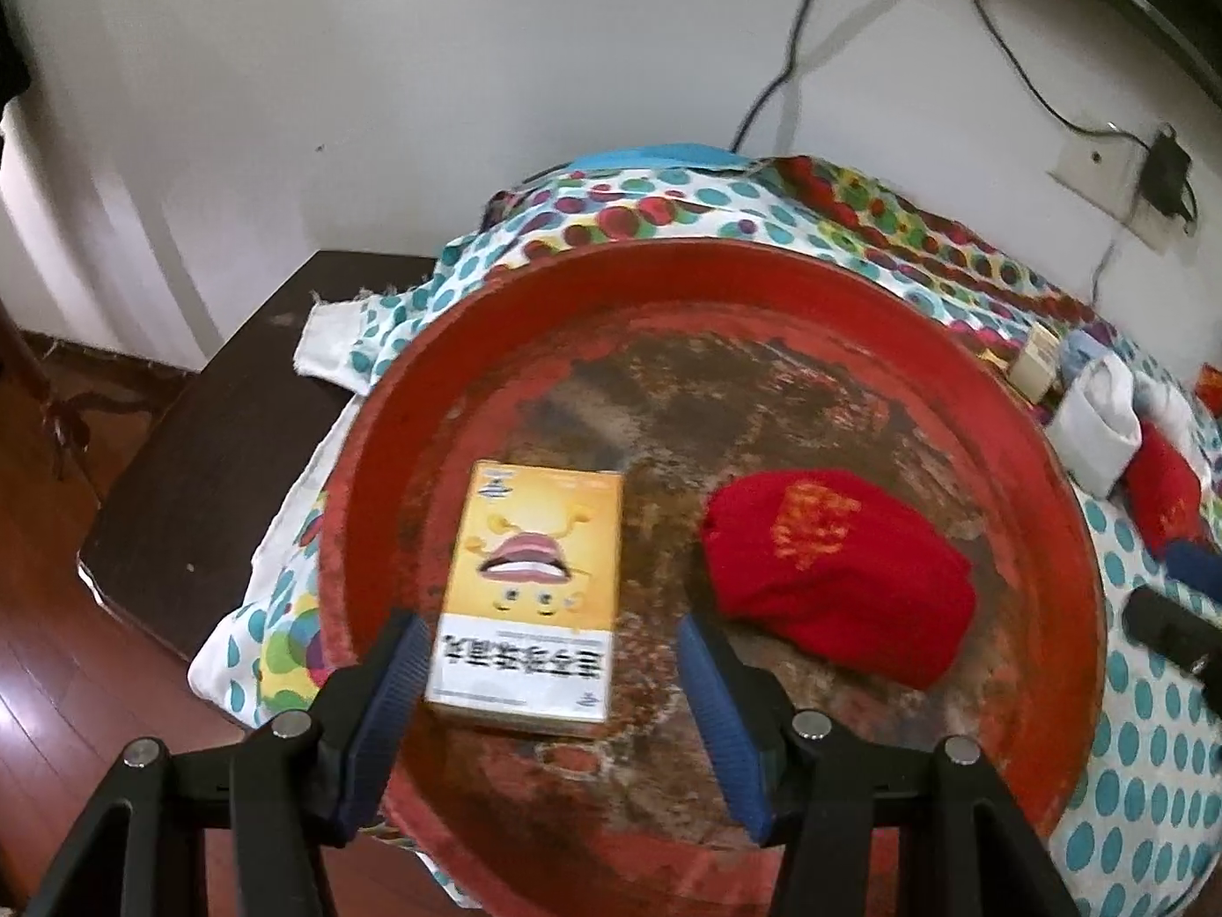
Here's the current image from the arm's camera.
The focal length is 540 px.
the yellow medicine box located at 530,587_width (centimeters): 5.2
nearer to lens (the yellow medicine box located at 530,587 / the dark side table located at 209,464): yellow medicine box
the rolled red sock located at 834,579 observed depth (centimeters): 14.6
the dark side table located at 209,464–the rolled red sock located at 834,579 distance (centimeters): 47.1
